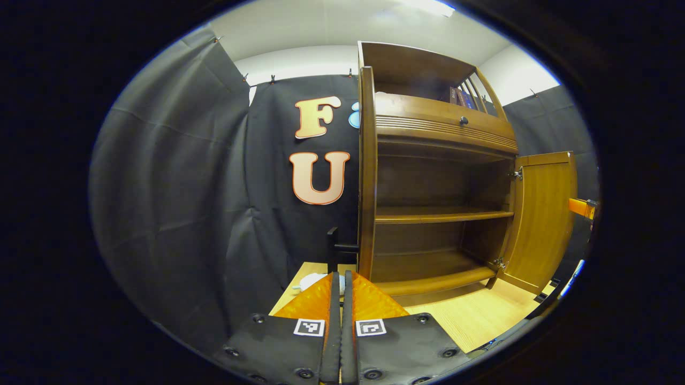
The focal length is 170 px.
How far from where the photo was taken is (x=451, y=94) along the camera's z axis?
0.564 meters

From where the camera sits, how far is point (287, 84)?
0.939m

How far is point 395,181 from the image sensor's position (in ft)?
2.379

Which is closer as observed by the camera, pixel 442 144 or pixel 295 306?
pixel 295 306

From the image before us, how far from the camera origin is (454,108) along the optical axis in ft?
1.243

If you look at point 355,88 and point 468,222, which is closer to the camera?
point 468,222

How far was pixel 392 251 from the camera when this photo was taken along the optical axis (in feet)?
2.597

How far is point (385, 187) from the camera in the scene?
28.79 inches

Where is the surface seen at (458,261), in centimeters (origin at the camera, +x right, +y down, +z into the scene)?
(55.6, 35.6, 61.9)

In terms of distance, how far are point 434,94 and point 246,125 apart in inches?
46.60

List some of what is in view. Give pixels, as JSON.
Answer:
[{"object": "shoe cabinet", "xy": [439, 214]}]

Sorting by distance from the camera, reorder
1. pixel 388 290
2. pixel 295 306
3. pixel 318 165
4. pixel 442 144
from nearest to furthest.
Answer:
pixel 295 306
pixel 442 144
pixel 388 290
pixel 318 165

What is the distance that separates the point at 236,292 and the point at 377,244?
2.721 feet

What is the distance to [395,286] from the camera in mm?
523

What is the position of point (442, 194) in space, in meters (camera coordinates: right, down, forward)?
(0.485, -0.008, 0.723)

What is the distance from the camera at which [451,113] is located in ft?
1.243

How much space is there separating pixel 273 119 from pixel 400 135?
0.891m

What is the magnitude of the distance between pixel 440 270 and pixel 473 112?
708mm
